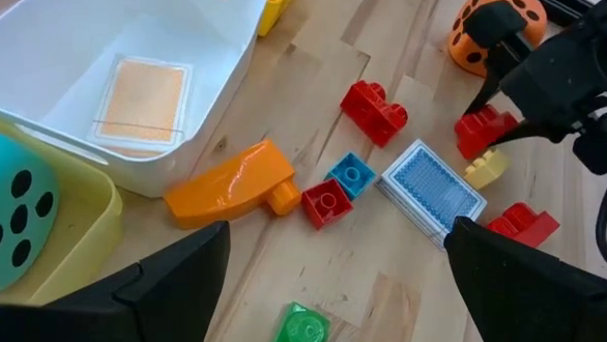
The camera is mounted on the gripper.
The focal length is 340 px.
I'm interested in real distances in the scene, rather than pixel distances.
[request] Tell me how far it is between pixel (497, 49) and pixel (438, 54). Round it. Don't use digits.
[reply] Twelve centimetres.
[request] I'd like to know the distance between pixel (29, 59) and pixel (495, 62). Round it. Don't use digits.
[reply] Thirty-nine centimetres.
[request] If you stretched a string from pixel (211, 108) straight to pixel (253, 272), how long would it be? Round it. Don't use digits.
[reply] Thirteen centimetres.
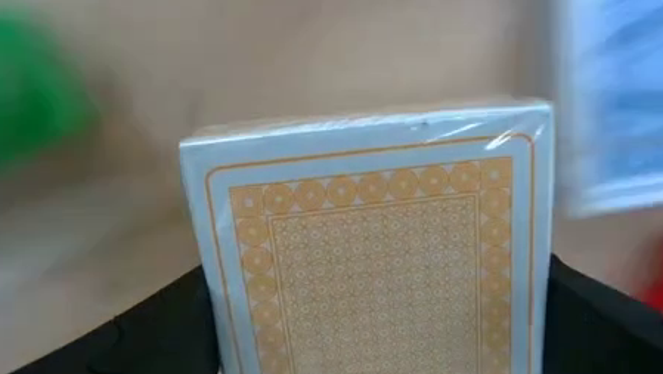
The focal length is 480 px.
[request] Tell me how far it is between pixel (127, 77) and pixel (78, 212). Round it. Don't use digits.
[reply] Four centimetres.
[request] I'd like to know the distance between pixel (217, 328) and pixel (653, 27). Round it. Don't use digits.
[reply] Thirteen centimetres.
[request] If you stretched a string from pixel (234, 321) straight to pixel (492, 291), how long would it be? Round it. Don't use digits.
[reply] Five centimetres.
